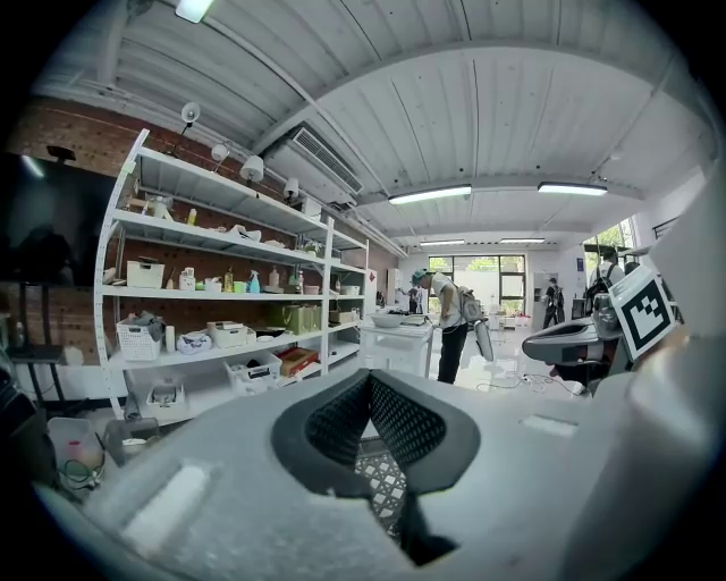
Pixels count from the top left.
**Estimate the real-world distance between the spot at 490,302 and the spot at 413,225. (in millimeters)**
I get 3525 mm.

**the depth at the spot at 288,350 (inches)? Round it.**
81 in, roughly.

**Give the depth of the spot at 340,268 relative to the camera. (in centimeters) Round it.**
227 cm or so.

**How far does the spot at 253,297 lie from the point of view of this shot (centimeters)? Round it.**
124 cm from the camera.

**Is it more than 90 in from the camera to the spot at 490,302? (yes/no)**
yes

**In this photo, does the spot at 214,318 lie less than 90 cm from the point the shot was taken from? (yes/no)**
no

